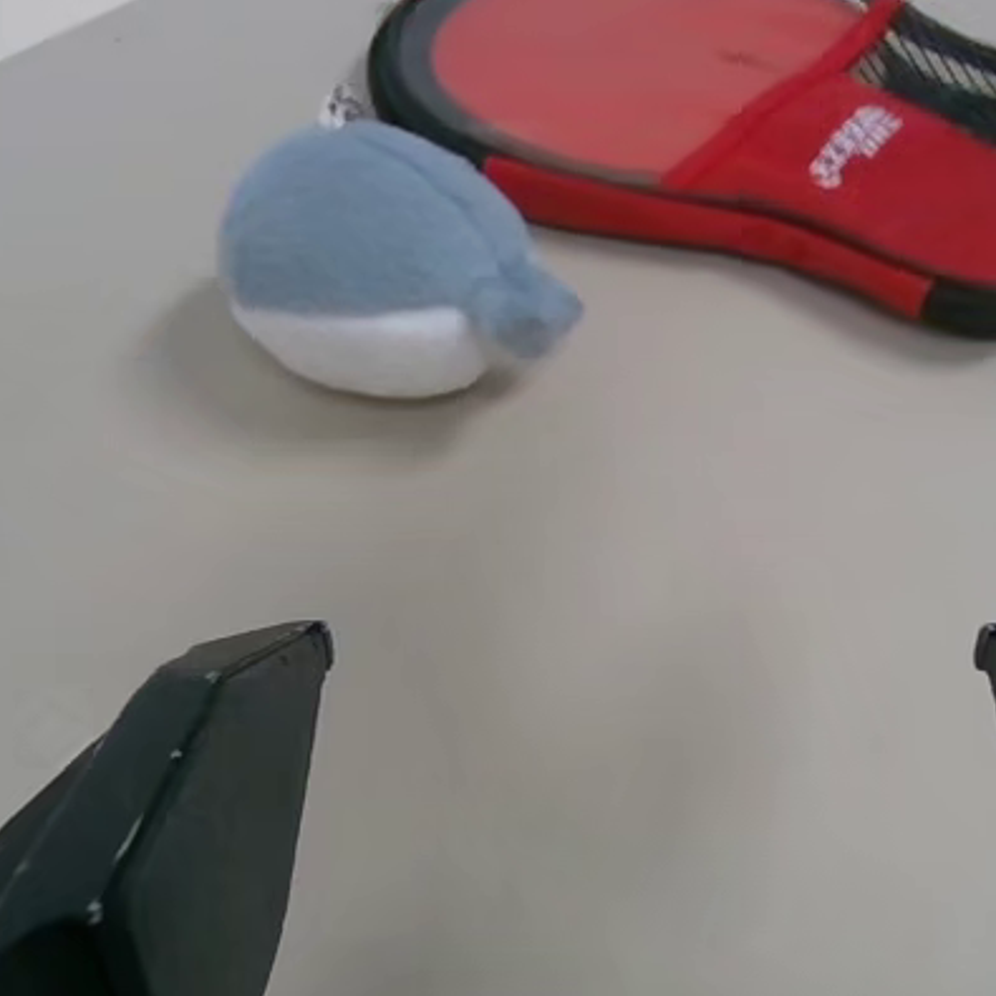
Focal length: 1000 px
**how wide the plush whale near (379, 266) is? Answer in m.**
approx. 0.074 m

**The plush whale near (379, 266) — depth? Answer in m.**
approx. 0.221 m

